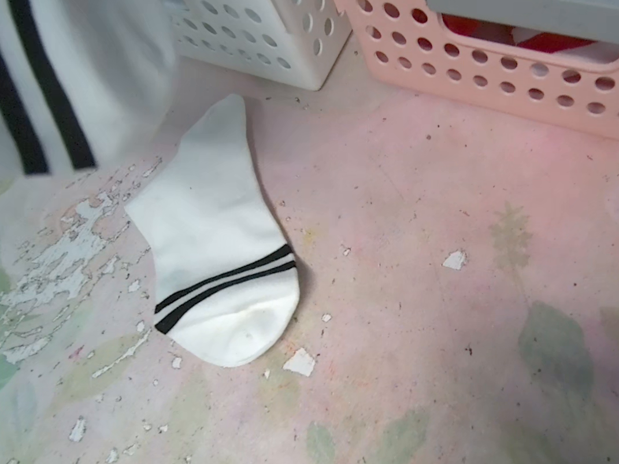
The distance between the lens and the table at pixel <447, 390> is 6.7 in.
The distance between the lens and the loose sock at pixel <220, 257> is 9.8 in.
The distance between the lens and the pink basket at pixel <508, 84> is 7.7 in.
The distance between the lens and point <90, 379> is 10.0 in.
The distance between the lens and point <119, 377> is 9.7 in.
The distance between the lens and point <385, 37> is 8.4 in.
